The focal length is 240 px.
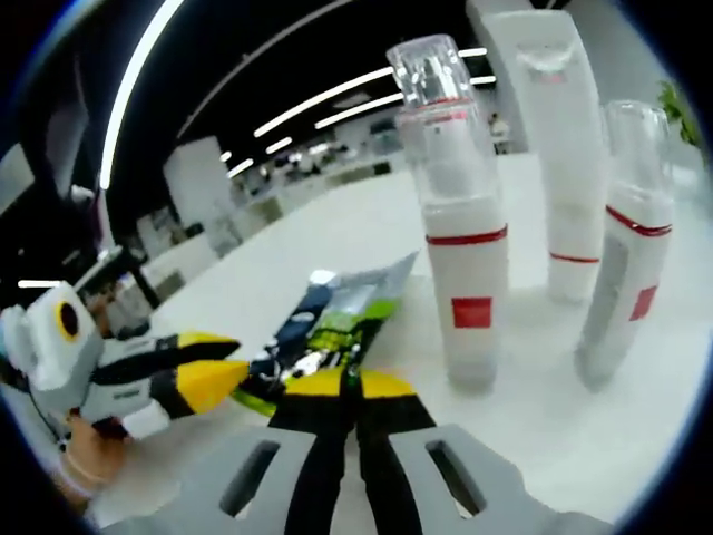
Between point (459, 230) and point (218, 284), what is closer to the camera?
point (459, 230)

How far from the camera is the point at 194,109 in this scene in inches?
97.13

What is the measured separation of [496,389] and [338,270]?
21.7cm

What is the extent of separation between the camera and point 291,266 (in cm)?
34.7

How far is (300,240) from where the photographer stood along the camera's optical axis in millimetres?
461

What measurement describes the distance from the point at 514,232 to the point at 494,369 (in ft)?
0.627

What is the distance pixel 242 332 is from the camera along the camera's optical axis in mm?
227

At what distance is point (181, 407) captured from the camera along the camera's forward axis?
0.316 feet

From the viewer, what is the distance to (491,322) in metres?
0.077

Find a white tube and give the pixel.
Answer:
(557, 167)

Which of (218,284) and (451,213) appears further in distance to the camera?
(218,284)

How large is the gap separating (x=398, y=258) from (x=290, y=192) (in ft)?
9.361

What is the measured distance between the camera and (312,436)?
0.189 feet

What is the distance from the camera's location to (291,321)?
0.673 feet

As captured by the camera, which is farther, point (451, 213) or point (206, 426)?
point (206, 426)

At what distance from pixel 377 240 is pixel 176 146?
4589 millimetres

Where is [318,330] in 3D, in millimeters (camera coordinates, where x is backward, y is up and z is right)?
(-180, -50, -28)

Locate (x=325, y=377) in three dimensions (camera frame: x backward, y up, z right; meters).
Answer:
(-0.101, -0.051, -0.013)
